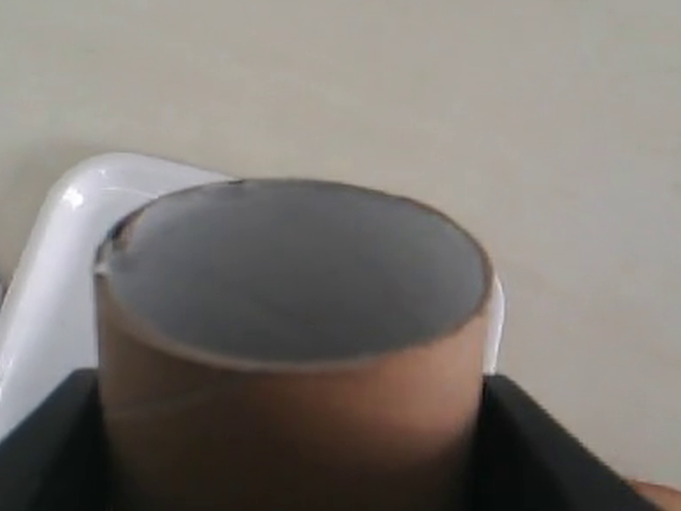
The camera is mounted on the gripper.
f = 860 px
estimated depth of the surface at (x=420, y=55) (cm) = 40.2
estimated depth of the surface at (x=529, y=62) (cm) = 40.1
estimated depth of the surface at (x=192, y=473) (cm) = 9.1
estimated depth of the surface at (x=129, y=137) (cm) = 38.7
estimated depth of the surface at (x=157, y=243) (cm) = 11.2
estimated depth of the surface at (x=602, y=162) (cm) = 38.5
